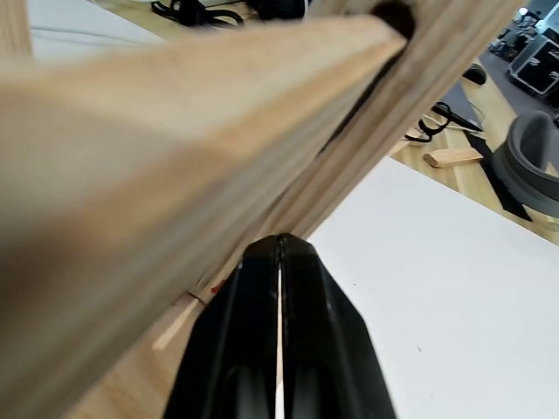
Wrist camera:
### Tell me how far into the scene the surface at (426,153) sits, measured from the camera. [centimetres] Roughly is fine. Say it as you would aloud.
thirty-seven centimetres

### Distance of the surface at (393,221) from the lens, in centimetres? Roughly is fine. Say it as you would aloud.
twenty-five centimetres

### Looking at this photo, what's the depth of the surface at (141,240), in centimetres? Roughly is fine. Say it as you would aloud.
six centimetres

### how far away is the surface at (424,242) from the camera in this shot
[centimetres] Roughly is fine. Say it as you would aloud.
twenty-four centimetres

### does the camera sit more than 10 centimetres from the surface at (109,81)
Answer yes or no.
no

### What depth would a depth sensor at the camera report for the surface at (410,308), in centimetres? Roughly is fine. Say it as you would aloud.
nineteen centimetres

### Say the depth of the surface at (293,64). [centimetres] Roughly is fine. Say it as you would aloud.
seven centimetres

